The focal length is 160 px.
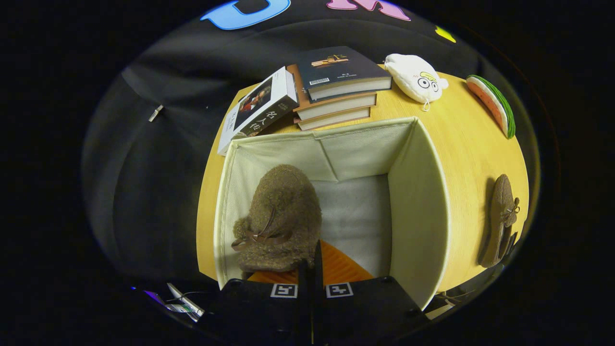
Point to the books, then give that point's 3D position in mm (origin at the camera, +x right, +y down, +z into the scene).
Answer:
[331, 91], at (36, -182, 243)

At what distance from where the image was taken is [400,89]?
0.956ft

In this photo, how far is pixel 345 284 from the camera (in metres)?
0.06

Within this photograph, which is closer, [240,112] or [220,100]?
[240,112]

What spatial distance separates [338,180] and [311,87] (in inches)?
7.75

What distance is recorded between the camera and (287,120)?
373 millimetres

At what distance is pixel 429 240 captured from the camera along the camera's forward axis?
0.10m

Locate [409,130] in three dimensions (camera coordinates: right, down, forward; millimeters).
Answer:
(91, -52, 121)

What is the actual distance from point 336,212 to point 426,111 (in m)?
0.36

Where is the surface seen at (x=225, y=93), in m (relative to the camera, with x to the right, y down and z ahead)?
(-0.404, -0.457, 0.551)

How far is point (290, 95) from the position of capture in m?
0.25

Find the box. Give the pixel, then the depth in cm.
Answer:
(418, 202), 12.8 cm

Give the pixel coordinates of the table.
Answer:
[461,125]

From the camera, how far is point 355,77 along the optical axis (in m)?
0.22

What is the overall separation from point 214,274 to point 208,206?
8.96 inches

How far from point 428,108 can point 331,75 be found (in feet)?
0.86

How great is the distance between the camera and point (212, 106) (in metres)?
0.59

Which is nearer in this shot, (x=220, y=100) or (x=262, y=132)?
(x=262, y=132)

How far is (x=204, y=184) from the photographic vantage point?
404mm

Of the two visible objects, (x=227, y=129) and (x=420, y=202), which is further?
(x=227, y=129)
